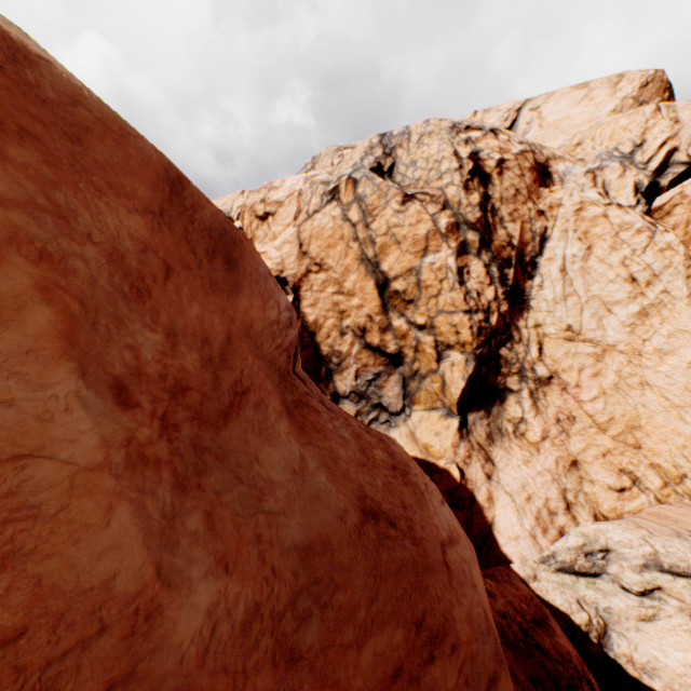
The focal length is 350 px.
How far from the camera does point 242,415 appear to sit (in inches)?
101

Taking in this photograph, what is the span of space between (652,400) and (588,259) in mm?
8301

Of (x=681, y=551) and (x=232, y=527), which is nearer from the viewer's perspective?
(x=232, y=527)

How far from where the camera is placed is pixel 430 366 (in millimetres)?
19266

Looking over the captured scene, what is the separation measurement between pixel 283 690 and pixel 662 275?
25.8 metres

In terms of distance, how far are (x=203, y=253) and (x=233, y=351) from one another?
0.78 meters

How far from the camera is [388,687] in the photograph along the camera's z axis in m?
2.33

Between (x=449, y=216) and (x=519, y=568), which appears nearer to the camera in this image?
(x=519, y=568)

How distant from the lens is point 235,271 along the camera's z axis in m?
2.91

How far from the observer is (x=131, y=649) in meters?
1.33

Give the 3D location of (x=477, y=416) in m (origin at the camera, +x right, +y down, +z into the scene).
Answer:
(7.35, 3.93, 19.20)

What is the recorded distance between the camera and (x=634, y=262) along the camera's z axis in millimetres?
19703

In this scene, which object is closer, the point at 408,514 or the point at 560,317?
the point at 408,514

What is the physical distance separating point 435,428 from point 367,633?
17166 mm

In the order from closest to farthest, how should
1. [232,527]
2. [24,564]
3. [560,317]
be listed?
[24,564]
[232,527]
[560,317]

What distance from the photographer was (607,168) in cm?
2308

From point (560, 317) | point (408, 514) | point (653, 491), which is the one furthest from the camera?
point (560, 317)

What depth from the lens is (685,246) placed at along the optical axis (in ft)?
68.0

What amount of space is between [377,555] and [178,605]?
1691 mm

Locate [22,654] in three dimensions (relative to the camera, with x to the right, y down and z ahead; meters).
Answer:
(-1.01, 0.97, 1.08)

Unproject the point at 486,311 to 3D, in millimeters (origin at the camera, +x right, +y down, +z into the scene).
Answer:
(7532, -1818, 18469)

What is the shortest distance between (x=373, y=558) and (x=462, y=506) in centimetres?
1514

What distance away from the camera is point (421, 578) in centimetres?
294
